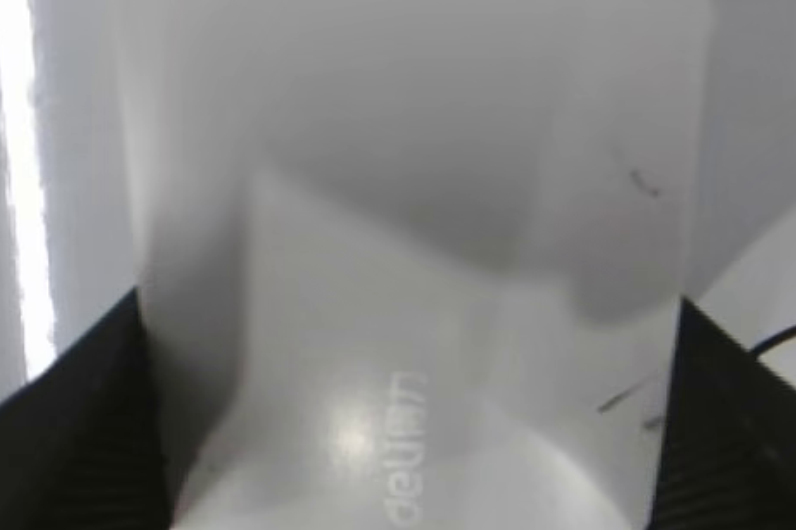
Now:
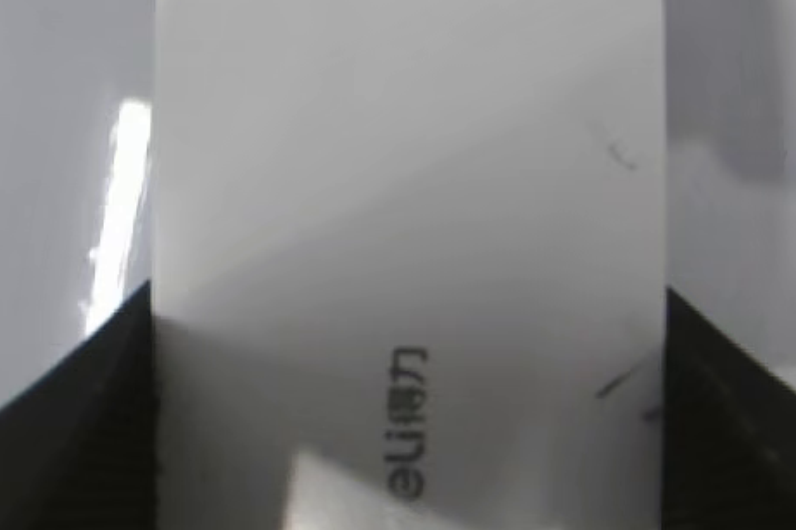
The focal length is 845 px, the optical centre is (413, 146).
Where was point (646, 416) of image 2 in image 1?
moved
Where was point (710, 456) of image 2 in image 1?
on the gripper
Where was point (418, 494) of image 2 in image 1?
moved
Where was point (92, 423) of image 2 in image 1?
on the gripper
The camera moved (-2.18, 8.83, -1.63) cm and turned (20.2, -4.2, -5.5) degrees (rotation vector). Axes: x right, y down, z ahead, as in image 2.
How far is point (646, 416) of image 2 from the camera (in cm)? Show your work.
In image 1: it moved, so can't triangulate
Depth by eye ≈ 9.8 cm
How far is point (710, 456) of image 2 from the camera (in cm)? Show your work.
In image 1: it moves with the camera, so can't triangulate
Depth by eye ≈ 8.7 cm
